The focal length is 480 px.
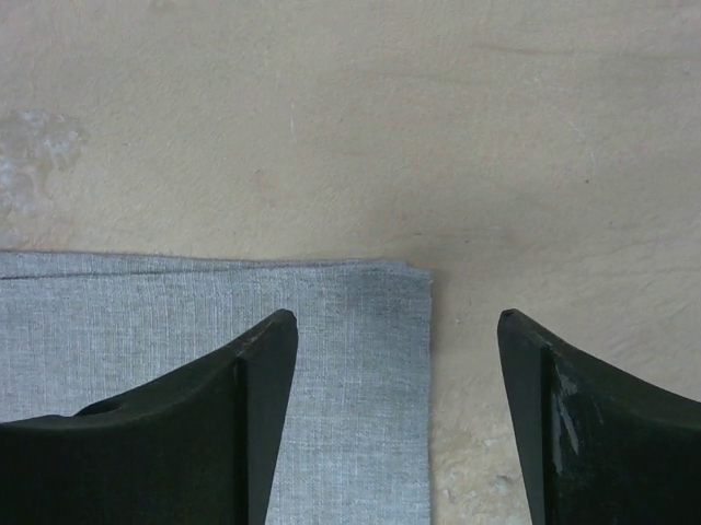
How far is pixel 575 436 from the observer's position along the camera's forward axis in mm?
81

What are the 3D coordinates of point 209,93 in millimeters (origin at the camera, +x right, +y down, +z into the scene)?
(-53, -65, 190)

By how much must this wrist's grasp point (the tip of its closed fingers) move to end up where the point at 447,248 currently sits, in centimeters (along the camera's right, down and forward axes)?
(2.4, -2.3, 3.7)

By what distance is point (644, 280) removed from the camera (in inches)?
7.01

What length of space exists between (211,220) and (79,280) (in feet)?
0.194

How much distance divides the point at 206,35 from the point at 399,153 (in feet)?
0.283

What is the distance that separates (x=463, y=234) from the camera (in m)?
0.184

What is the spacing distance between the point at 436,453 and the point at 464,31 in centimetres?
16.8

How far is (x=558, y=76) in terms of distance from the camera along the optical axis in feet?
0.578

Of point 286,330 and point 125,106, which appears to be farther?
point 125,106

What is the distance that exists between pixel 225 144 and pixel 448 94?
0.089m

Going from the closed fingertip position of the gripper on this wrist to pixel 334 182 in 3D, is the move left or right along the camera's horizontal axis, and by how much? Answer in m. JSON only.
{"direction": "left", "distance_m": 0.021}

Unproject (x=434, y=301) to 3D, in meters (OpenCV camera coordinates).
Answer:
(0.034, 0.016, 0.187)

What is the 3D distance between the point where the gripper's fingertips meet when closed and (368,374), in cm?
5.2

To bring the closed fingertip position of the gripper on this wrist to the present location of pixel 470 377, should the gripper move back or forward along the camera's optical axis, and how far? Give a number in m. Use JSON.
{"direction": "forward", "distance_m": 0.039}

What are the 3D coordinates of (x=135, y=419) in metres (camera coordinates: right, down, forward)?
(-0.029, 0.021, 0.067)

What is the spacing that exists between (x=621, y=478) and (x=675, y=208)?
15.3 centimetres

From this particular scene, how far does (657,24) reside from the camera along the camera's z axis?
0.171m

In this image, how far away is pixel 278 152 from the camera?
18.9cm

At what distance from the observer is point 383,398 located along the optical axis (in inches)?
7.56

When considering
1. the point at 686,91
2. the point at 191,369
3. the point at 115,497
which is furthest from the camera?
the point at 686,91

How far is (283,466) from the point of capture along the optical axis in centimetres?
19.9

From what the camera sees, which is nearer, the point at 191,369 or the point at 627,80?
the point at 191,369

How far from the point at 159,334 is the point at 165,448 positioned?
13.9 cm

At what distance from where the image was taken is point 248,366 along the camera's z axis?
10.3 centimetres

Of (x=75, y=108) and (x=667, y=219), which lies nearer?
(x=667, y=219)

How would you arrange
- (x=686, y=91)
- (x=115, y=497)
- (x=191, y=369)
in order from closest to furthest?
(x=115, y=497) → (x=191, y=369) → (x=686, y=91)
